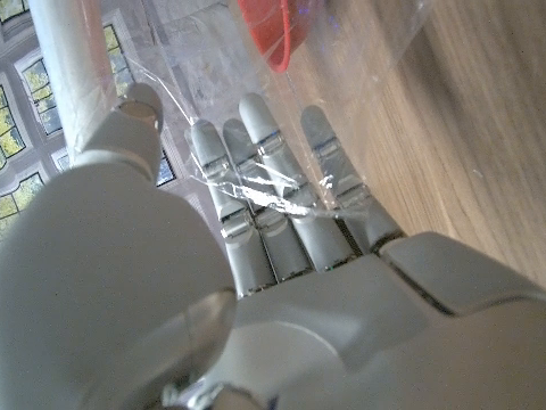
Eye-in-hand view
Input: Compared to the point at (380,43), how much farther from the lens is the point at (60,152) in mm?
Output: About 466 mm.
Input: Length of the straight line joining the point at (35,90) and the point at (60,152) in mm?
Output: About 159 mm.
Input: Pick the nearer of the point at (454,155) and the point at (394,104).
Output: The point at (454,155).
Input: Can you tell how far the point at (35,90) is from the camera in mm?
Output: About 646 mm.
Input: What depth would a depth sensor at the camera report for the point at (444,153) in mm?
Output: About 169 mm.
Input: How far is it from the point at (380,43) over to the point at (31,87) in mm?
Output: About 864 mm.
Input: Compute the depth of the point at (31,87) in camera coordinates. Answer in mm.
Output: About 646 mm.
